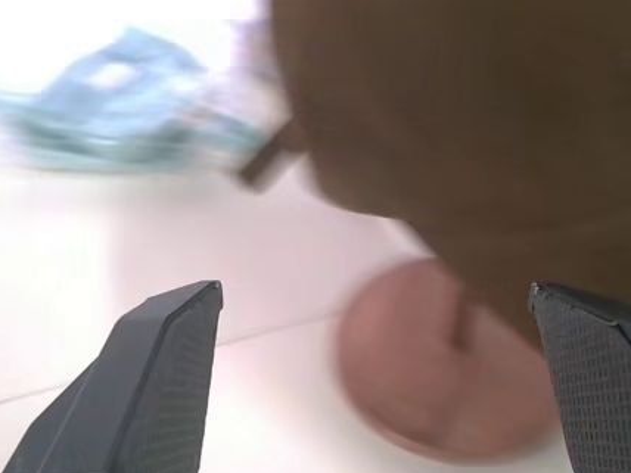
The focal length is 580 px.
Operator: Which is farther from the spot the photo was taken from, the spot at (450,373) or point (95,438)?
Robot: spot at (450,373)
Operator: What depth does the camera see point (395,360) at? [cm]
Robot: 31.6
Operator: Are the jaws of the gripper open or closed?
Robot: The jaws of the gripper are open.
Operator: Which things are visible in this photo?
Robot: The photo shows two dark gripper jaws, a large blurry brown object, a reddish round object, a pale tiled-looking surface with a thin line, and a blurry light blue and greenish item in the background.
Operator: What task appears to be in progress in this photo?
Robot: The gripper appears to be positioned near a blurry brown object and a reddish round object, although the exact task is unclear.
